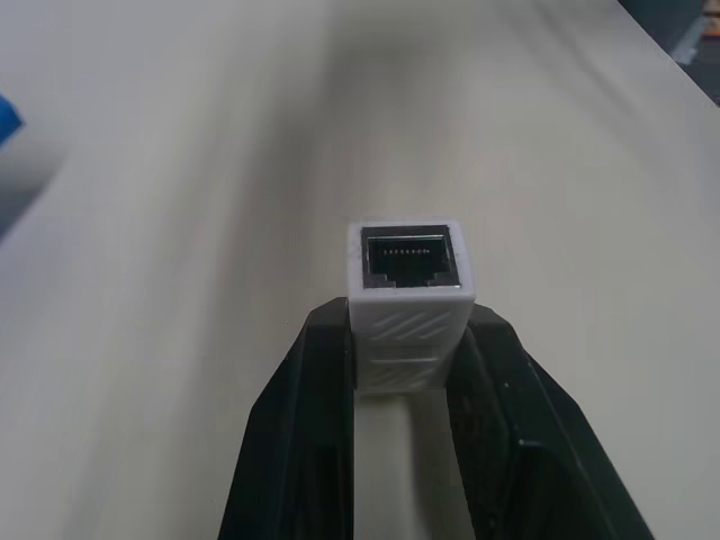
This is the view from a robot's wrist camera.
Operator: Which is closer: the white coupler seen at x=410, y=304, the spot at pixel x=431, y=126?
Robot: The nearer one is the white coupler seen at x=410, y=304.
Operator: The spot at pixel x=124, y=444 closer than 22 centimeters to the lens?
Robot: Yep.
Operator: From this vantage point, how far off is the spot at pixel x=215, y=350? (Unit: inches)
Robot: It's roughly 4.3 inches from the lens.
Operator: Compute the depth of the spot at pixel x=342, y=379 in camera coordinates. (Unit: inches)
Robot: Depth: 2.6 inches.
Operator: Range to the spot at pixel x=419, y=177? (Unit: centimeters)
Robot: 15.1 centimeters, roughly.
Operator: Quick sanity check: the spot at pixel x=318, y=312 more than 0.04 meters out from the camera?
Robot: Yep.
